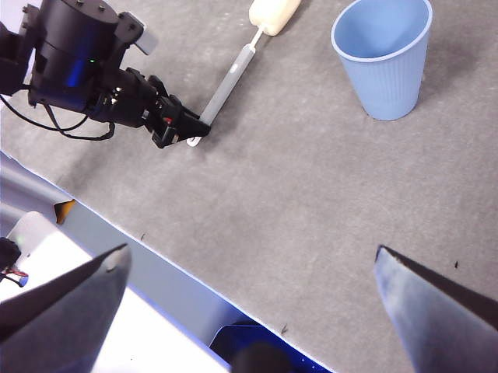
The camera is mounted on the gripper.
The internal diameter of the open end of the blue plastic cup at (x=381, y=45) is 2.8 inches.
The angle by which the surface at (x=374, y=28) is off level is 82°.
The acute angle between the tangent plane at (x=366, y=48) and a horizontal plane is 81°.
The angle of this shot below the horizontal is 55°.
